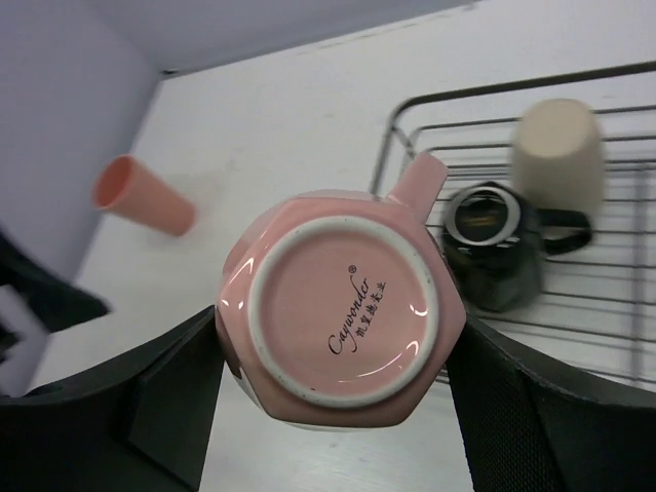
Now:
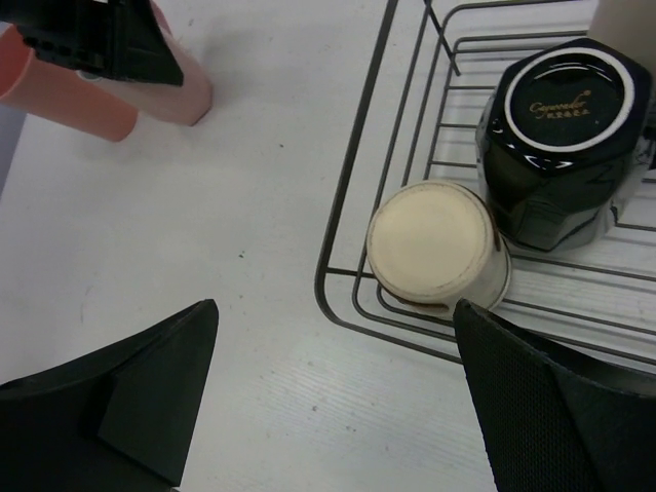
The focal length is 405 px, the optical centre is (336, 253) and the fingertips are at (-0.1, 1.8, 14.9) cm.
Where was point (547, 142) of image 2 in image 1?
[474, 239]
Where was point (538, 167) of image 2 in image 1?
[471, 254]
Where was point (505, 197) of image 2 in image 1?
[460, 274]
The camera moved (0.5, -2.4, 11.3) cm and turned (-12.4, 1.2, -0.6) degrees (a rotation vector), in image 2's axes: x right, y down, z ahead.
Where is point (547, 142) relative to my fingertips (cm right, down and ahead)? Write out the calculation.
Same point in image 1: (474, 239)
Lens distortion: small
With the camera's turn undone = (474, 239) rotated by (12.4, -1.2, 0.6) degrees = (469, 151)
Shift in x = 469 - 547 = -78 px
Pixels from centre = 469 - 336 = 133 px
Depth = (focal length * move right - pixels from centre * move ahead) / shift = (405 * 0.5 - 133 * 11.3) / (-78) = (202.5 - 1502.9) / (-78) = -1300.4 / (-78) = 16.7 cm
Right of the camera = (x - centre x) * depth / focal length = (547 - 336) * 16.7 / 405 = 8.7 cm
Down from the camera = (y - centre y) * depth / focal length = (142 - 253) * 16.7 / 405 = -4.6 cm
From the fingertips = (right, down, depth) - fingertips = (8.7, -4.6, 16.7) - (-0.1, 1.8, 14.9) = (8.8, -6.4, 1.8) cm
Between the fingers? no
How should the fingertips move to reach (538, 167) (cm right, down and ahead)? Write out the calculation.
Same point in image 1: (471, 254)
Lens distortion: small
With the camera's turn undone = (471, 254) rotated by (12.4, -1.2, 0.6) degrees = (465, 167)
Shift in x = 465 - 538 = -73 px
Pixels from centre = 465 - 336 = 129 px
Depth = (focal length * move right - pixels from centre * move ahead) / shift = (405 * 0.5 - 129 * 11.3) / (-73) = (202.5 - 1457.7) / (-73) = -1255.2 / (-73) = 17.2 cm
Right of the camera = (x - centre x) * depth / focal length = (538 - 336) * 17.2 / 405 = 8.6 cm
Down from the camera = (y - centre y) * depth / focal length = (167 - 253) * 17.2 / 405 = -3.7 cm
From the fingertips = (right, down, depth) - fingertips = (8.6, -3.7, 17.2) - (-0.1, 1.8, 14.9) = (8.7, -5.5, 2.3) cm
Between the fingers? no
